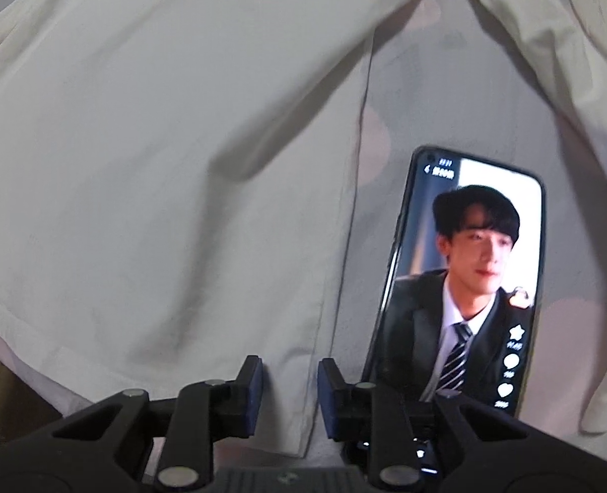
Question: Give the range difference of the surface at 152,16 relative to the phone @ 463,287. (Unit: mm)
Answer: 118

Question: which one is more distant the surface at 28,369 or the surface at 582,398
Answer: surface at 28,369

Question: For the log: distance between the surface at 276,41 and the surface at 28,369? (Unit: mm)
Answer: 271

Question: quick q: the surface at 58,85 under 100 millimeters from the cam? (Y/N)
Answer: N

